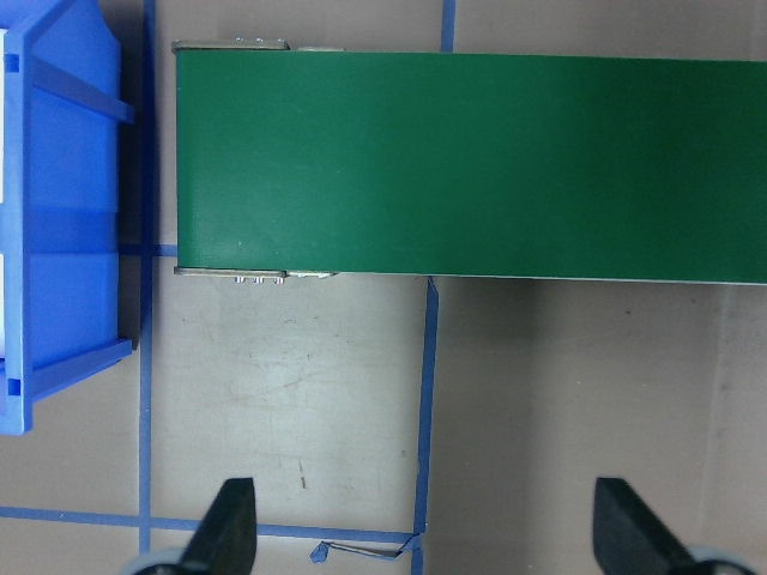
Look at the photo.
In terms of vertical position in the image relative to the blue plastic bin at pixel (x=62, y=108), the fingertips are further down.
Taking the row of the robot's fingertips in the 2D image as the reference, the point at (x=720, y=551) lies below it.
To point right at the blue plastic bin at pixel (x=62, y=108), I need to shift 9.0 in to the left and 6.0 in up.
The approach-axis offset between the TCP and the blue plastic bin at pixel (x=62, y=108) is 8.8 in.
